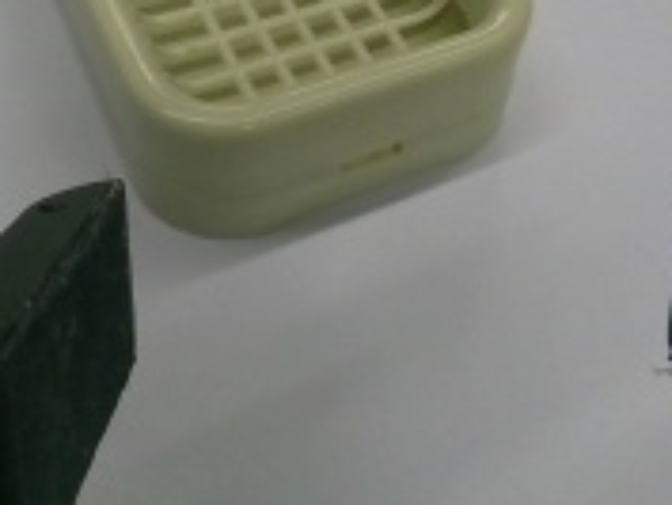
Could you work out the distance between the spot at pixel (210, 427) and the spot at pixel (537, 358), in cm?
6 centimetres.
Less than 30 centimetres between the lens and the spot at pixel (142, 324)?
Yes.
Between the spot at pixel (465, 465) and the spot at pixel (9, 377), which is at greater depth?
The spot at pixel (465, 465).
